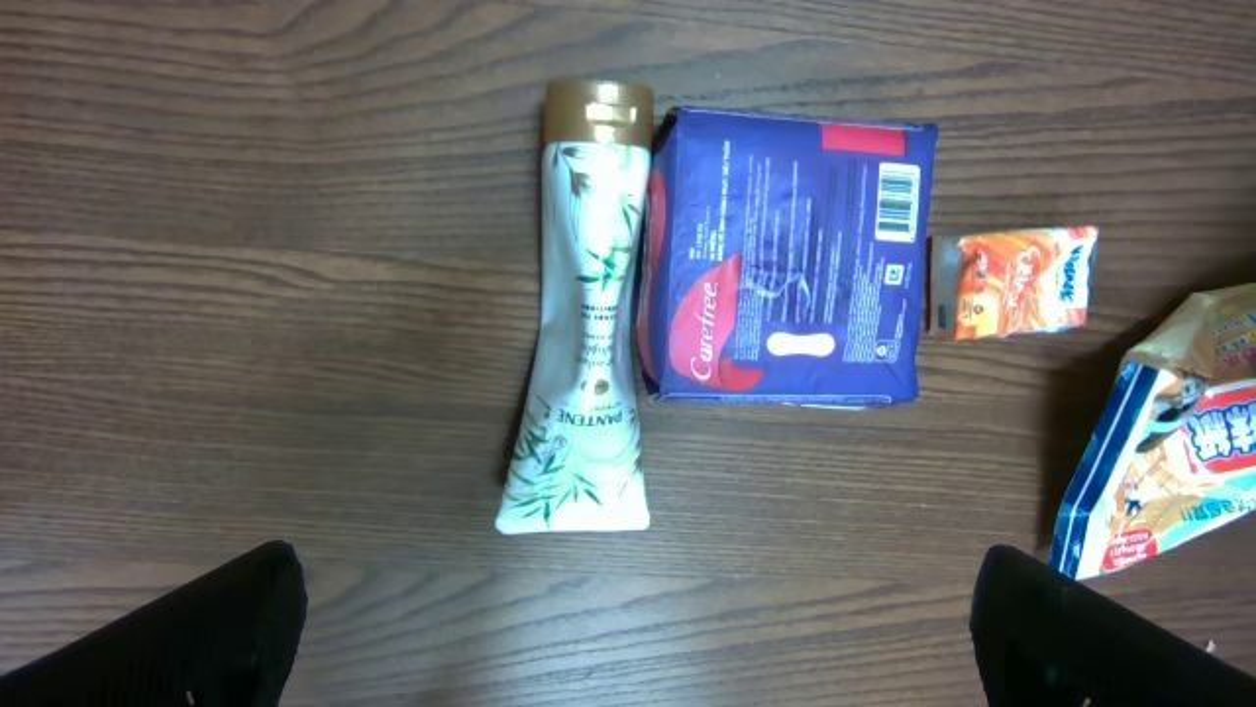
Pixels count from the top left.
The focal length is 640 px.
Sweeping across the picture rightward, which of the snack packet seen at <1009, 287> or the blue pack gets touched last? The snack packet.
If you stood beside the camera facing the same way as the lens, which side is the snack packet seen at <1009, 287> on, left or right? Right.
